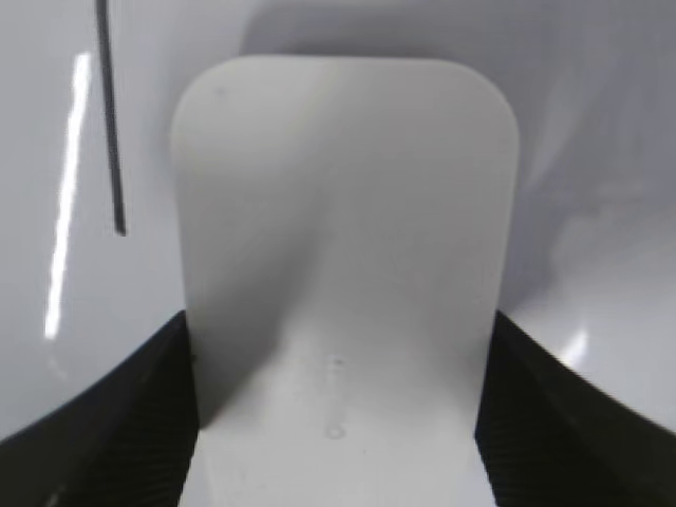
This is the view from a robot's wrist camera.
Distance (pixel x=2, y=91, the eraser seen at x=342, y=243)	9.7 cm
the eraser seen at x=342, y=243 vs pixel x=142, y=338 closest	the eraser seen at x=342, y=243
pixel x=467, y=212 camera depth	8.9 cm
